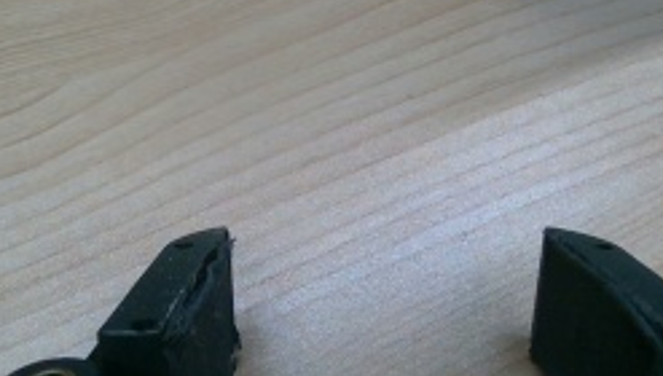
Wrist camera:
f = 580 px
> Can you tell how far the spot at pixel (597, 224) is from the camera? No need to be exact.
approx. 12 cm
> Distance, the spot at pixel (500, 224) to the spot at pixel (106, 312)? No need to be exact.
approx. 8 cm
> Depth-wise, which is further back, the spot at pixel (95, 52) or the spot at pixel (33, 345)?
the spot at pixel (95, 52)
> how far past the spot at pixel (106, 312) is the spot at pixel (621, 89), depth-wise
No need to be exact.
approx. 3 cm
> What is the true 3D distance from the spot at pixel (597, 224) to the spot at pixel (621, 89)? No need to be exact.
approx. 4 cm
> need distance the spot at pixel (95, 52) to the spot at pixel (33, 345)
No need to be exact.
approx. 8 cm
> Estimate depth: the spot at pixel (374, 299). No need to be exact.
approx. 11 cm
